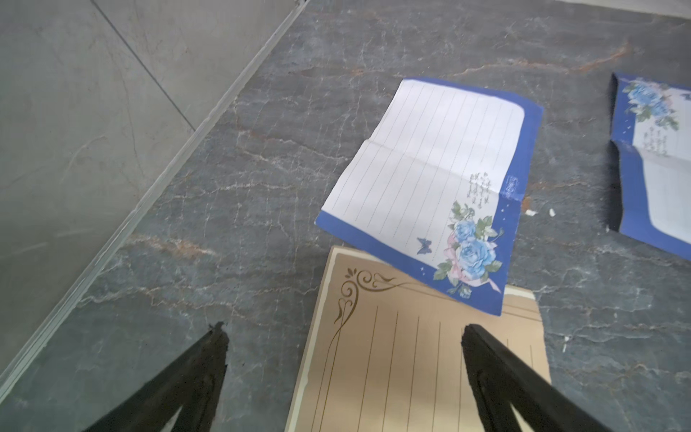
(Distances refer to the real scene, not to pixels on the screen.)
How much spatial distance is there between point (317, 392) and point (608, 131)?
278 millimetres

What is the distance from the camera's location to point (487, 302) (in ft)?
0.46

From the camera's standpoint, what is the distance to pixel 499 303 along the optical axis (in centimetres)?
14.0

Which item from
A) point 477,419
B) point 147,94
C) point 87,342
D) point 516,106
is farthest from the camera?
point 147,94

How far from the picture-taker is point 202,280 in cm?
16.1

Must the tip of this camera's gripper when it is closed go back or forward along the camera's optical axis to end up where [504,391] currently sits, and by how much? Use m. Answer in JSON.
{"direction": "back", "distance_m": 0.024}

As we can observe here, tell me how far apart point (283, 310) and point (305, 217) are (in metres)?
0.06

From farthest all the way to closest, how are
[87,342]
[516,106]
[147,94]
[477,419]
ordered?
[147,94], [516,106], [87,342], [477,419]

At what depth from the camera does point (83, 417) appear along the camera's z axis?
0.13 meters

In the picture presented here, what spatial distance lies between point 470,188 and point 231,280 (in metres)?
0.18

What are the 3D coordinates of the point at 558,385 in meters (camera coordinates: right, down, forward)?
(0.111, 0.087, 0.126)

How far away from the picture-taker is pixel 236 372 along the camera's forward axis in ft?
0.45

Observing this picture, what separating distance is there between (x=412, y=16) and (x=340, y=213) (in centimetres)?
24.9

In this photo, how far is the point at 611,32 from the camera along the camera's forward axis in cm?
24.4

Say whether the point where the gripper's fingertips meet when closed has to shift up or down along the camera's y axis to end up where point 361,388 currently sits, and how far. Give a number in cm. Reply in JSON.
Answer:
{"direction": "down", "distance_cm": 4.0}

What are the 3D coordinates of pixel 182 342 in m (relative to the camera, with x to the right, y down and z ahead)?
(-0.098, 0.077, 0.145)

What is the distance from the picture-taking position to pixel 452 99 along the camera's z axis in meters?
0.21

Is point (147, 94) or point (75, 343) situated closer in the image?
point (75, 343)

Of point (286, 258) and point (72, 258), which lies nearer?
point (286, 258)

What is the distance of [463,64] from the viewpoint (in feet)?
0.78

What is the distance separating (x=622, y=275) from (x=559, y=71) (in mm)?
178

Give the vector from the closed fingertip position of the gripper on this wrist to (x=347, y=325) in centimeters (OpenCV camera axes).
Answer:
(0.2, 1.4, 4.6)

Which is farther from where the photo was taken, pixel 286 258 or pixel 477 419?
pixel 286 258

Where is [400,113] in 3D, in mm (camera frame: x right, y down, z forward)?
(49, -76, 213)

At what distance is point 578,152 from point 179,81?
1.221ft

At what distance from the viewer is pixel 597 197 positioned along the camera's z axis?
16.9 cm

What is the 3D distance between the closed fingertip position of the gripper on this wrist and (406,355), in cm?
5.7
